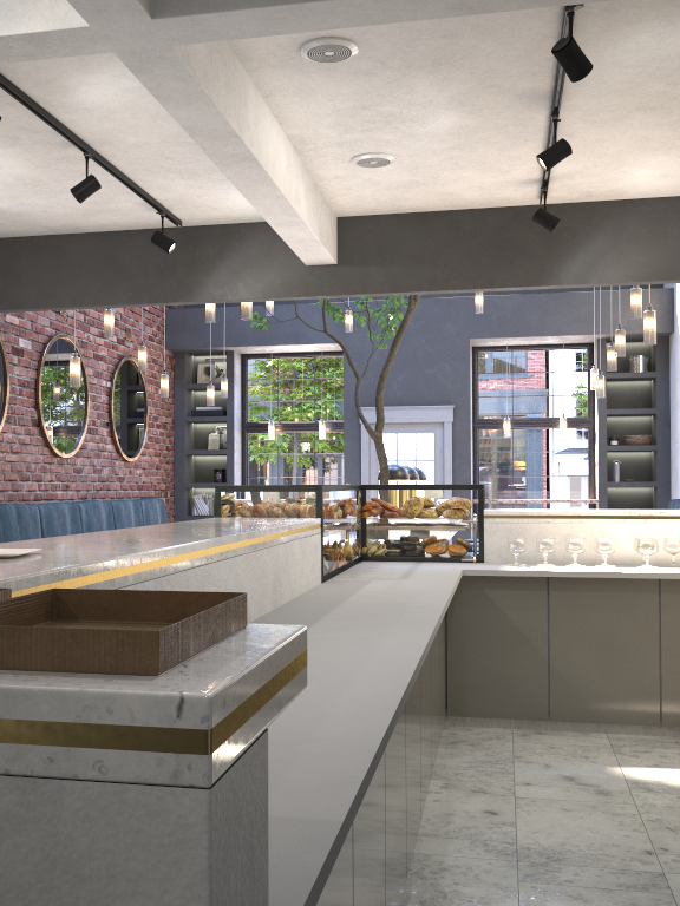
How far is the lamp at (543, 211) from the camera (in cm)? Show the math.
Edges: (540, 192), (557, 225)
Actual size ≈ 21.3 cm
Apparent size = √((557 − 540)² + (225 − 192)²) = 37 px
Focal length ≈ 1050 px
Depth = focal length × actual size / apparent size = 1050 × 21.3 / 37 = 604.5 cm
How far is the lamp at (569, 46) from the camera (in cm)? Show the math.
Edges: (565, 12), (588, 74)
Actual size ≈ 23.1 cm
Apparent size = √((588 − 565)² + (74 − 12)²) = 66 px
Depth = focal length × actual size / apparent size = 1050 × 23.1 / 66 = 367.5 cm
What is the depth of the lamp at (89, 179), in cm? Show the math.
Edges: (89, 156), (72, 195)
Actual size ≈ 21.1 cm
Apparent size = √((89 − 72)² + (195 − 156)²) = 43 px
Depth = focal length × actual size / apparent size = 1050 × 21.1 / 43 = 515.2 cm
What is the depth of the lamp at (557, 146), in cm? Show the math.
Edges: (538, 161), (566, 140)
Actual size ≈ 16.0 cm
Apparent size = √((566 − 538)² + (161 − 140)²) = 35 px
Depth = focal length × actual size / apparent size = 1050 × 16.0 / 35 = 480.0 cm
